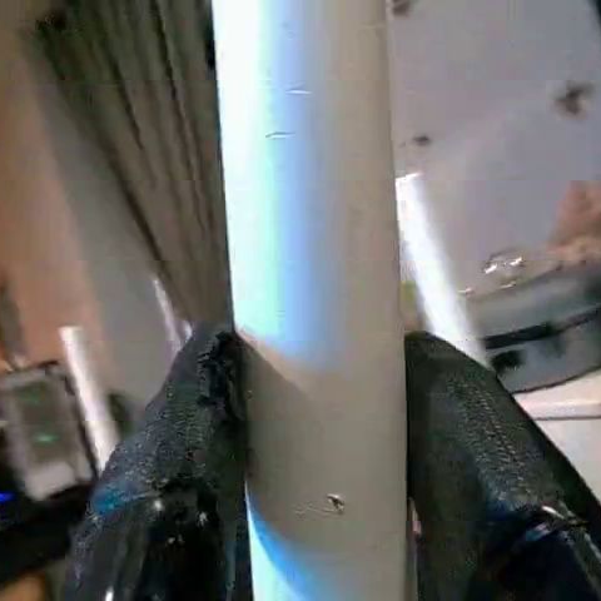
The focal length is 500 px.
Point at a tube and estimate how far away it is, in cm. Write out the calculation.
Pixel: (316, 249)
Edges: (233, 304), (398, 295)
Size in pixels = √((398 − 233)² + (304 − 295)²) = 165 px
Real size ≈ 3.1 cm
Distance = focal length × real size / size in pixels = 500 × 3.1 / 165 = 9.4 cm
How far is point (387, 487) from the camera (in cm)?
8.9
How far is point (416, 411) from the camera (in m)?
0.09
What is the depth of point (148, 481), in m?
0.07
